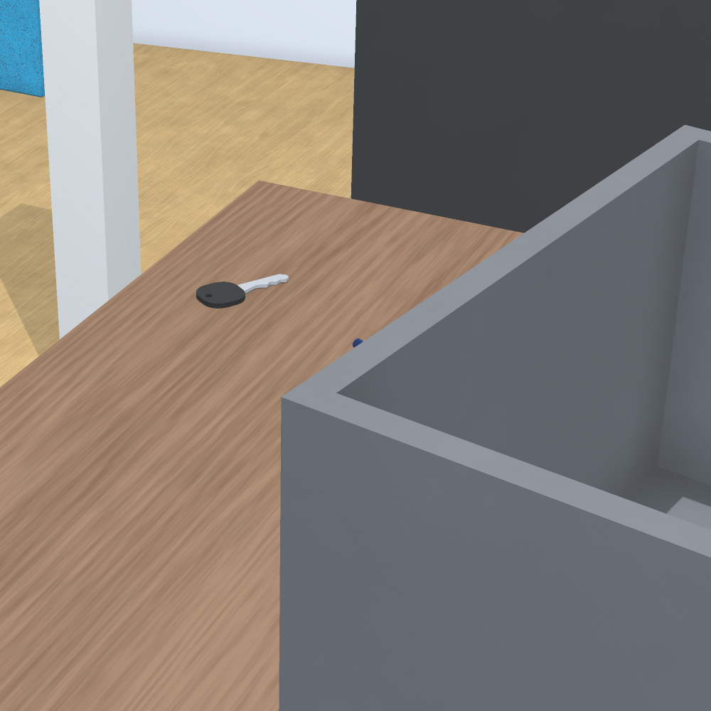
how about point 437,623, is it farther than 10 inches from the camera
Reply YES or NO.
YES
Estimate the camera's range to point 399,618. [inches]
22.7
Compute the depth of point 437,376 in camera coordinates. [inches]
24.8
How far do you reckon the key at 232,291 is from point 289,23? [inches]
107.4
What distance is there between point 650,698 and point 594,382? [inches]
9.6
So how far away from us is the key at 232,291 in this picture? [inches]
39.5
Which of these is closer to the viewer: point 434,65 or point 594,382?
point 594,382
